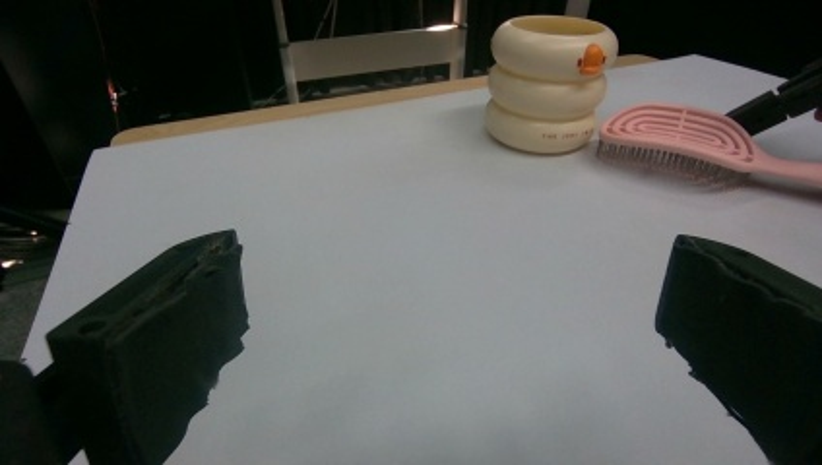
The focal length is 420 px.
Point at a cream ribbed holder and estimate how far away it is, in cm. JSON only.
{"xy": [551, 51], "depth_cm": 32.2}
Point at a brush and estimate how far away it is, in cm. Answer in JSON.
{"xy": [681, 140], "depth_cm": 33.4}
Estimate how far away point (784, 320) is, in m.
0.063
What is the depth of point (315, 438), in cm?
17.4
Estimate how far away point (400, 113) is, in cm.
45.6
